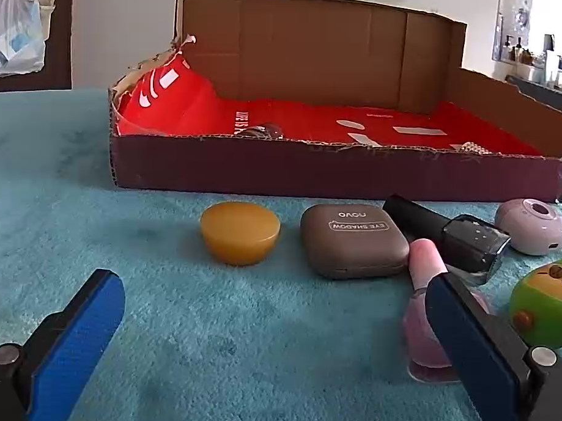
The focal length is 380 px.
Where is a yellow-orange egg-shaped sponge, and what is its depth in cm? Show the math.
Position in the image: (240, 234)
Endpoints: (202, 233), (278, 233)
Apparent size = 278 - 202 = 76 px
Real size ~ 3.5 cm
Depth = focal length * real size / apparent size = 380 * 3.5 / 76 = 17.5 cm
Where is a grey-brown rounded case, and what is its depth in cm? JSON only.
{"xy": [348, 242], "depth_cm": 16.5}
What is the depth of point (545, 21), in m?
1.360
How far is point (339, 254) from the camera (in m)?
0.160
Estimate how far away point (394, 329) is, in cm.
13.5
